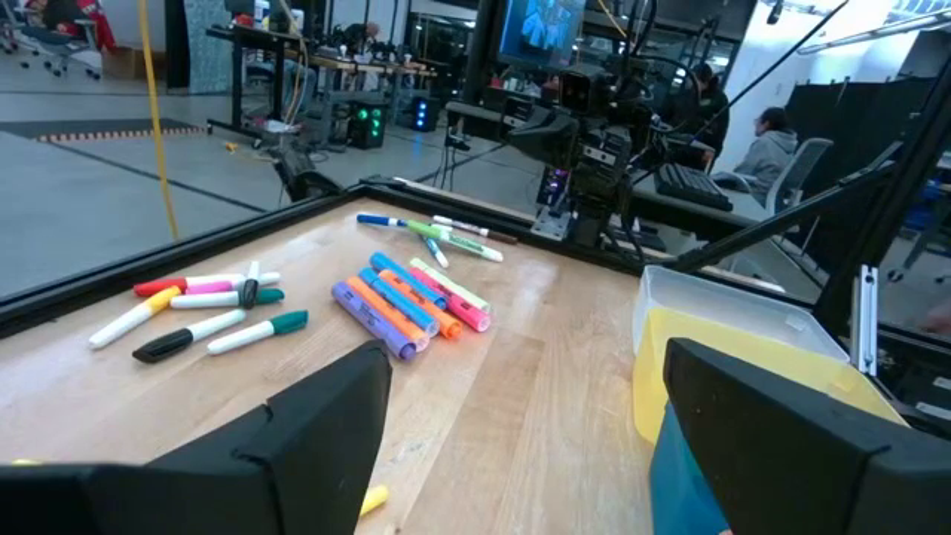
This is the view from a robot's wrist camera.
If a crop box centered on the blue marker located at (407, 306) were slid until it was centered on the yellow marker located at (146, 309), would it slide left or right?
left

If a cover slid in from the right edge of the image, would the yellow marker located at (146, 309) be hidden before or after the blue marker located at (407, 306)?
after

